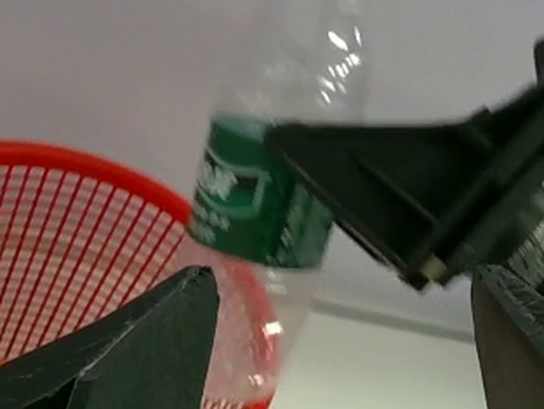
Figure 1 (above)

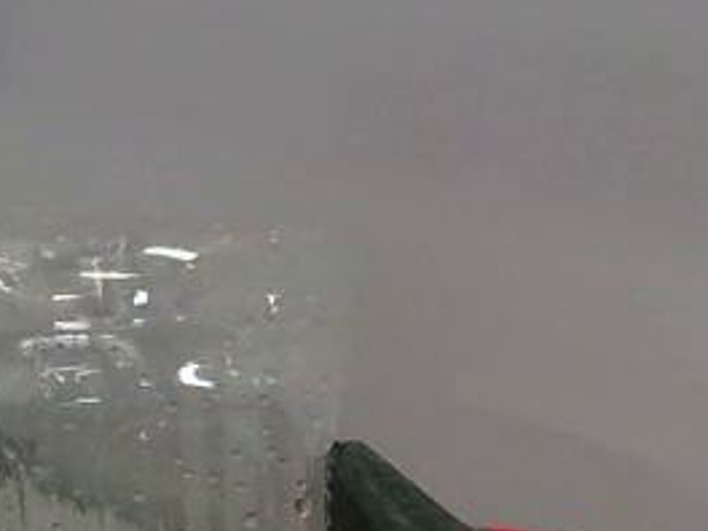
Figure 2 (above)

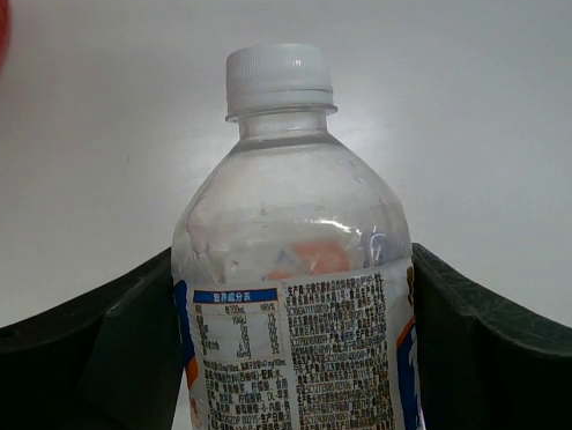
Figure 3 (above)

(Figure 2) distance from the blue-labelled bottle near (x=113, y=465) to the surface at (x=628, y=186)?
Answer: Best guess: 29.1 centimetres.
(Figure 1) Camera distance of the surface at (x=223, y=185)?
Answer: The depth is 29.2 centimetres.
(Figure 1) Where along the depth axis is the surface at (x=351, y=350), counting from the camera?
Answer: I'd say 81.0 centimetres.
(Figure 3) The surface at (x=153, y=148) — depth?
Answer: Approximately 29.0 centimetres.
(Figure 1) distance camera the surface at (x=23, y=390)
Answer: It's 8.4 centimetres away.
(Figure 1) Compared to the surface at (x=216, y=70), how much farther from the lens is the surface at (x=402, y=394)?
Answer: I'd say 15.1 centimetres.
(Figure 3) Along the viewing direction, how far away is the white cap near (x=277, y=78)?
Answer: Somewhere near 12.5 centimetres.
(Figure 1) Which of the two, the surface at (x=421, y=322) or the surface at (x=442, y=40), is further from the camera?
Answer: The surface at (x=421, y=322), it's more distant.
